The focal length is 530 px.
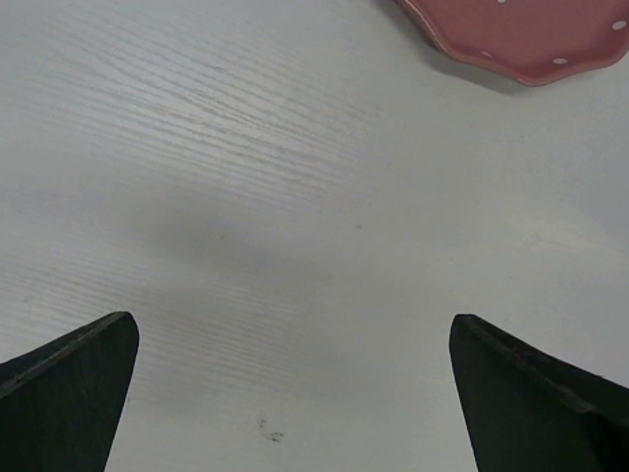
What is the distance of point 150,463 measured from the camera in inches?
11.28

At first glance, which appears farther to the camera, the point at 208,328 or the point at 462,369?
the point at 208,328

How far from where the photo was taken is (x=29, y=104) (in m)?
0.254

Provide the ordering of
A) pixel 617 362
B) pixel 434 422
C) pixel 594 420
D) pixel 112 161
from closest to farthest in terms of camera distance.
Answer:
pixel 594 420 → pixel 112 161 → pixel 434 422 → pixel 617 362

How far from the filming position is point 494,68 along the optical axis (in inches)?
11.12

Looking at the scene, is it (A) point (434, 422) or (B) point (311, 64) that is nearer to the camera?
(B) point (311, 64)

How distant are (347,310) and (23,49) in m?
0.208

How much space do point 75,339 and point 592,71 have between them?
1.043ft

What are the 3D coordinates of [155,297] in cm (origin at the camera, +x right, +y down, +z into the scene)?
(-8.3, 3.2, 27.7)

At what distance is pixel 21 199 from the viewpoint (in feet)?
0.847

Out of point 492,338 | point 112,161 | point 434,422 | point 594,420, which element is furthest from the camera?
point 434,422

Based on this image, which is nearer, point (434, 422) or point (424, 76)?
point (424, 76)

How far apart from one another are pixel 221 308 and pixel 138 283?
0.147 feet

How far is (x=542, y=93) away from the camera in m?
0.310

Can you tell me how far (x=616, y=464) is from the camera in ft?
0.224

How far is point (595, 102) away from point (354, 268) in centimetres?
17.6

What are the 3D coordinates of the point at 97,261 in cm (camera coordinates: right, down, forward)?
(-11.0, 1.3, 26.9)

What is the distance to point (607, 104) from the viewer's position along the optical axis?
32.0 centimetres

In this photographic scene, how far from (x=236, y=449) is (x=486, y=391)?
21.5cm

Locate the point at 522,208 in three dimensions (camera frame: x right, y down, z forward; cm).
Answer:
(12.3, -1.6, 31.6)

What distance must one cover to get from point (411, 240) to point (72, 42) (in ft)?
0.658

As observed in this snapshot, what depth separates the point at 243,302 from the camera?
0.287 meters

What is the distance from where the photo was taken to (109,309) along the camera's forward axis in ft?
0.895
